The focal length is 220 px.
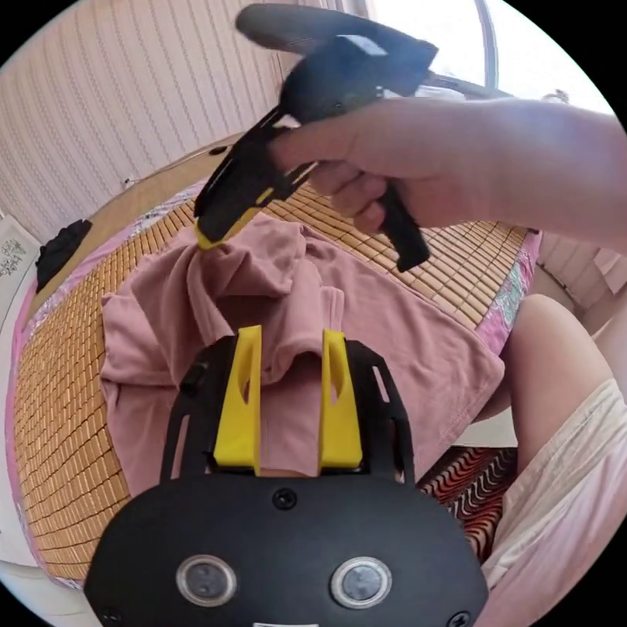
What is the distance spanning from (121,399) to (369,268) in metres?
0.478

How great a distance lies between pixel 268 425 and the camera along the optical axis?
0.769 ft

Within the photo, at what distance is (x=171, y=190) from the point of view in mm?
805

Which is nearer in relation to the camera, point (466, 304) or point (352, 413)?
point (352, 413)

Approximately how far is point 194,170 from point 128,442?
1.271 m

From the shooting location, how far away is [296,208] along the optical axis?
546mm

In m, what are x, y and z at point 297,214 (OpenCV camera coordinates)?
(-0.038, -0.253, 0.526)

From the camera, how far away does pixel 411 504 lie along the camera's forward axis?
41 millimetres

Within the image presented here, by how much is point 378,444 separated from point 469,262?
49.0 centimetres

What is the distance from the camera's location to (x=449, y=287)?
0.363m

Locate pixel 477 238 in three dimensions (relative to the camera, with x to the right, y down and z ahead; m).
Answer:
(0.417, -0.194, 0.453)

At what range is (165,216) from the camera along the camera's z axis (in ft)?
2.061

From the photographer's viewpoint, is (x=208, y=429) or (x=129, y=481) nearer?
(x=208, y=429)

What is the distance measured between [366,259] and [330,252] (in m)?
0.070

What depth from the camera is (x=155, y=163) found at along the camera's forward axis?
3.708 ft

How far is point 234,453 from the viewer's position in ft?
0.187

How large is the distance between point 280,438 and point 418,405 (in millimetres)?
176

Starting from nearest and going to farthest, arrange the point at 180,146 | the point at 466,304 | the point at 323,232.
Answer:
1. the point at 466,304
2. the point at 323,232
3. the point at 180,146

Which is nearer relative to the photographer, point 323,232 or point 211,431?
point 211,431

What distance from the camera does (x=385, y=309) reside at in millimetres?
329

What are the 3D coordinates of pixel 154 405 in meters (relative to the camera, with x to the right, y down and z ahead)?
(-0.228, 0.131, 0.244)

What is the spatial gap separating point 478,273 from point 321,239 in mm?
340

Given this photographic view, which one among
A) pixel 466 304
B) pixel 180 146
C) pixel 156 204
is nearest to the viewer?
pixel 466 304
